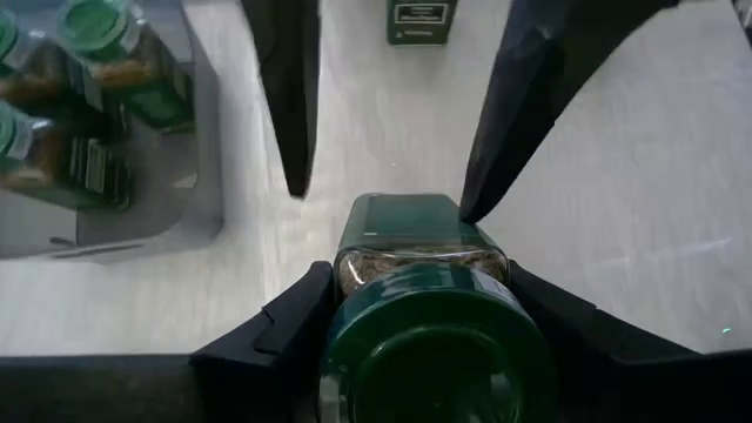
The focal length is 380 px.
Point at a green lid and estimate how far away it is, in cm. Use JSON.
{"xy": [437, 357], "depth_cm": 6.5}
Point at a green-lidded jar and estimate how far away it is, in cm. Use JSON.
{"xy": [113, 40], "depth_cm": 23.0}
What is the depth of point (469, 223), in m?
0.111
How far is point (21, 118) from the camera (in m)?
0.223
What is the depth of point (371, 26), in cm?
36.6
